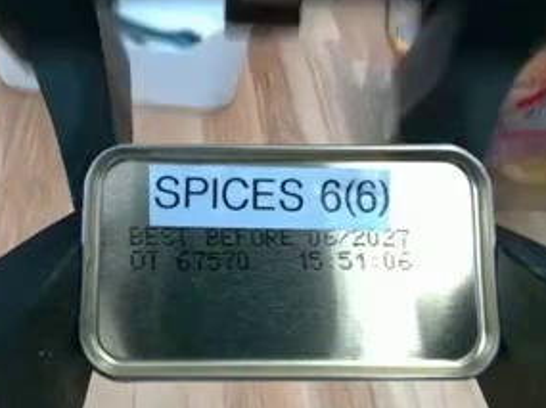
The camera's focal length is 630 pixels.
The span of the metal tin from edge to edge is 0.032m.
Out of the metal tin and the white bin, the one further from the camera is the white bin.
Lengthwise, the metal tin comes in at around 0.057m.
